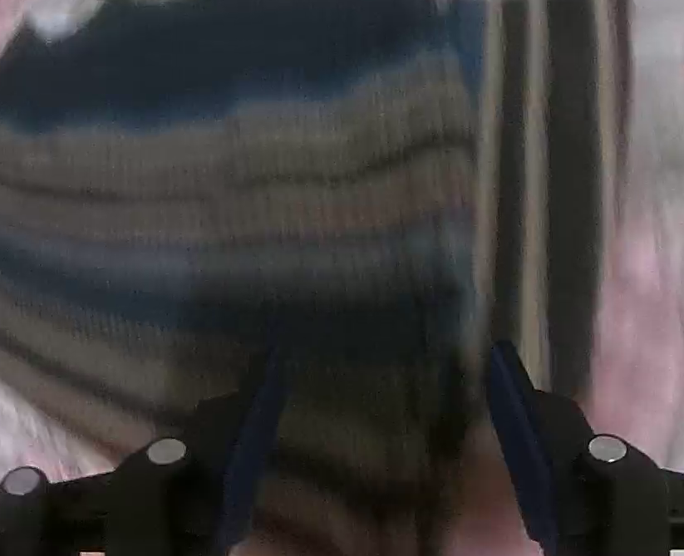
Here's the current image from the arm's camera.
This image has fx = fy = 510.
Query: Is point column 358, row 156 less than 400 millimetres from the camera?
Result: yep
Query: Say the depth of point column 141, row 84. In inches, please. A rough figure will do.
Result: 11 inches
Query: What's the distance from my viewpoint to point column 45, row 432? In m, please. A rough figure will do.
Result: 0.25 metres
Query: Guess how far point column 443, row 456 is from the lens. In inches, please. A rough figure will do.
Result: 6 inches
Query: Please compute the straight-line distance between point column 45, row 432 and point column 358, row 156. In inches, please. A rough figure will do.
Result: 9 inches
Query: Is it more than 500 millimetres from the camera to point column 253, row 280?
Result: nope
